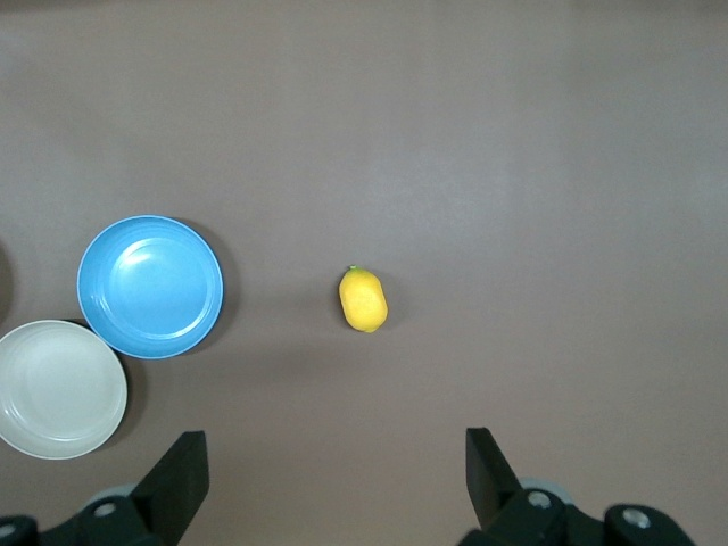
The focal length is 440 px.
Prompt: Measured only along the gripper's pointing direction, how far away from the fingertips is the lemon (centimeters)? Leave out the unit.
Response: 41.2

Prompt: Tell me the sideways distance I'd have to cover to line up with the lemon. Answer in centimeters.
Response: 0.6 to the right

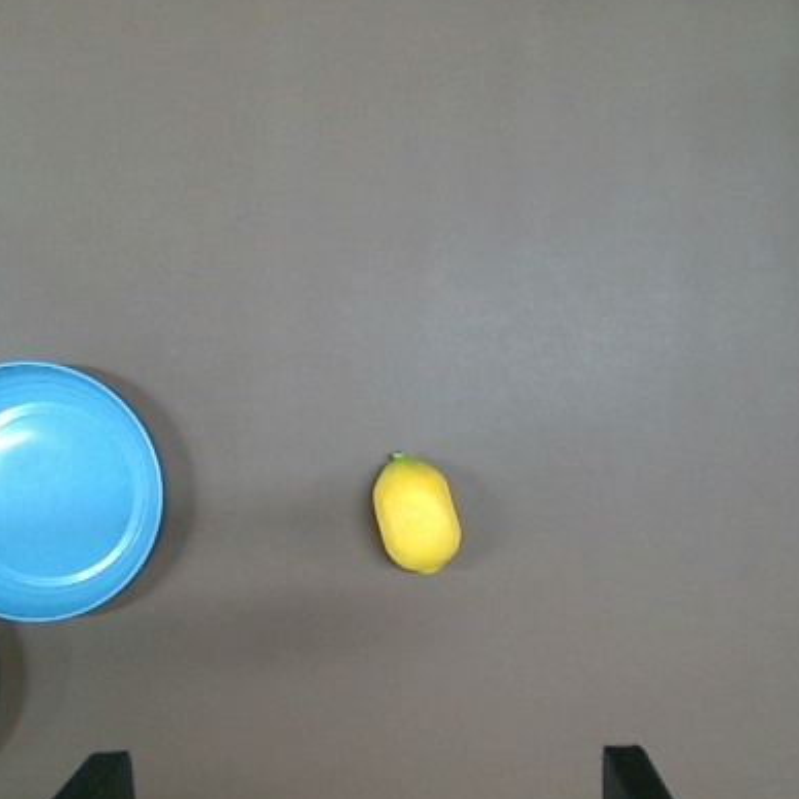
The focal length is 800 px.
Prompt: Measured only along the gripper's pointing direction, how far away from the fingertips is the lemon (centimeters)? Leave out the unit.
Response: 41.1

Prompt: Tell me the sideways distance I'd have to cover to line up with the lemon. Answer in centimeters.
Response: 0.6 to the right

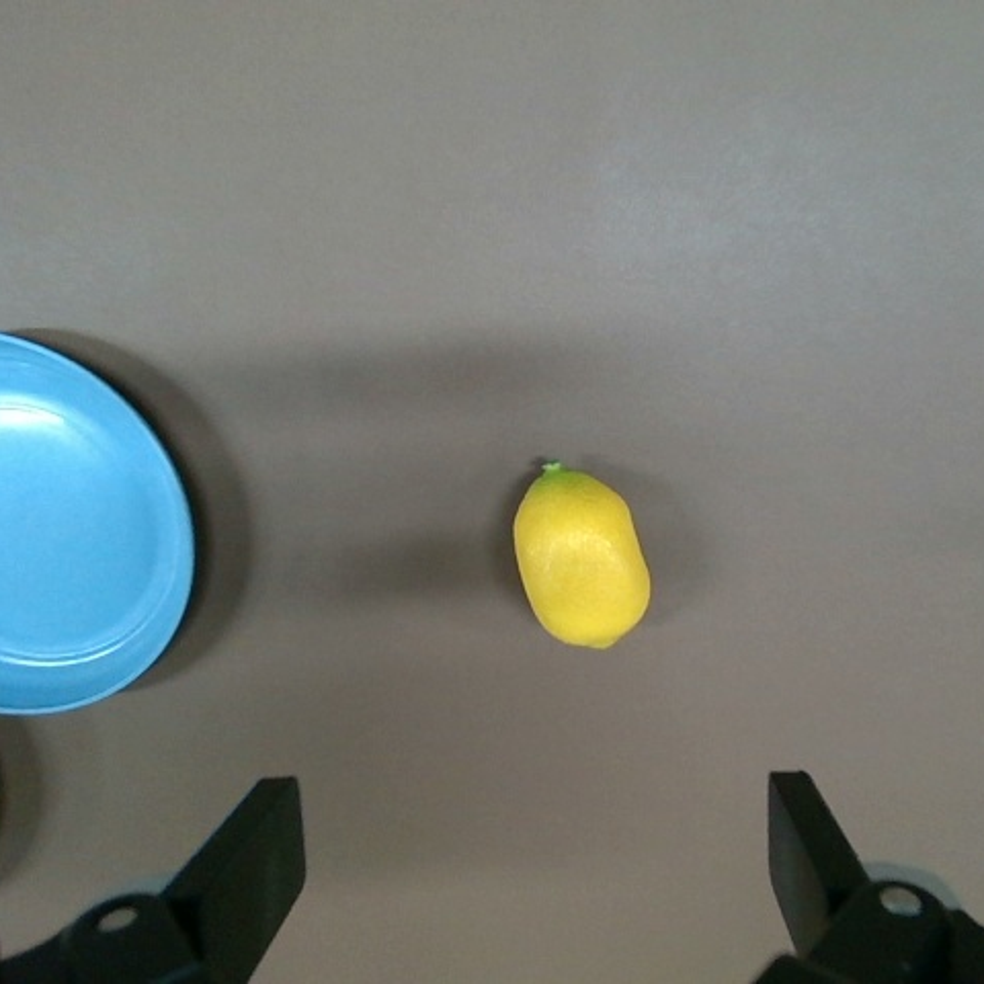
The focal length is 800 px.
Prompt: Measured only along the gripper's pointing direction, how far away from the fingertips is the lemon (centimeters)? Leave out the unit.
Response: 19.4

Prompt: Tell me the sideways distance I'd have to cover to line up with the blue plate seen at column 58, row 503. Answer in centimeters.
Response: 26.1 to the left

